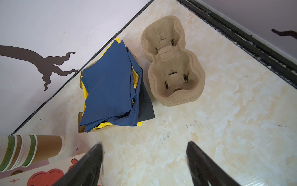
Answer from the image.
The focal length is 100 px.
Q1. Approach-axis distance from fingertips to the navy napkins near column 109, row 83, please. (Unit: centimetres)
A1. 23.6 centimetres

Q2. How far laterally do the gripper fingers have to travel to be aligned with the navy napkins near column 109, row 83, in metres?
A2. Left by 0.106 metres

